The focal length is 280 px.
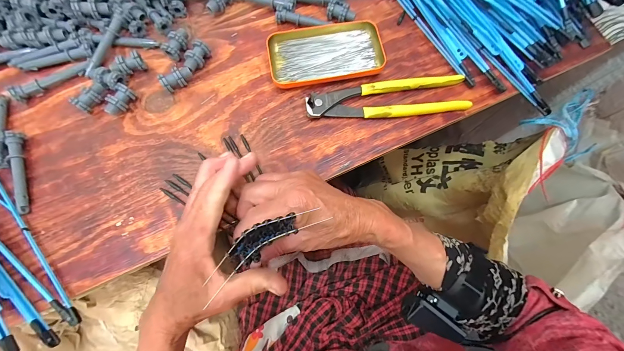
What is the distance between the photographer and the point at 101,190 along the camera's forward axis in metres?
0.320

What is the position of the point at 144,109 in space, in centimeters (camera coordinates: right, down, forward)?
(-20.9, -8.3, 34.6)

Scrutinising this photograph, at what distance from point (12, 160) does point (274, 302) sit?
1.300ft

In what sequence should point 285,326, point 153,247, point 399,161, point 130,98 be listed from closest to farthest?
point 153,247
point 130,98
point 285,326
point 399,161

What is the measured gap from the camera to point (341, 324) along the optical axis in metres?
0.441

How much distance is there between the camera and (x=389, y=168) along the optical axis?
34.11 inches

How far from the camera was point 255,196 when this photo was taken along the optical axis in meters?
0.274

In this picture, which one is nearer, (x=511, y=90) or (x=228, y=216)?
(x=228, y=216)

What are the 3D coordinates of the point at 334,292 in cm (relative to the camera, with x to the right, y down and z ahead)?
(3.8, 20.2, 47.6)

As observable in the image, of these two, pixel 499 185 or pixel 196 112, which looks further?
pixel 499 185

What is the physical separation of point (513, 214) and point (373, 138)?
25.0 cm

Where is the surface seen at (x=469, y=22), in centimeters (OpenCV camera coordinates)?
(20.9, -20.3, 36.8)

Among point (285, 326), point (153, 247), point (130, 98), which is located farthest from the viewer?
point (285, 326)

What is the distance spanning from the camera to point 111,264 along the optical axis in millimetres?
300

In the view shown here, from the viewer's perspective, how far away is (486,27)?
1.184ft

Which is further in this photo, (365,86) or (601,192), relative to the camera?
(601,192)

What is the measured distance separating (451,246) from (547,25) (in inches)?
11.28

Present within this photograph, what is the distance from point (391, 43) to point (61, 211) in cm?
45.3

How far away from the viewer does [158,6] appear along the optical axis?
376mm

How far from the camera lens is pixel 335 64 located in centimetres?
35.9

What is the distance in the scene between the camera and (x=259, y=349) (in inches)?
17.29

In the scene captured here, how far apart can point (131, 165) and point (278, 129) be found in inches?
7.06

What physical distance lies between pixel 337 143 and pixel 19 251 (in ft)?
1.213
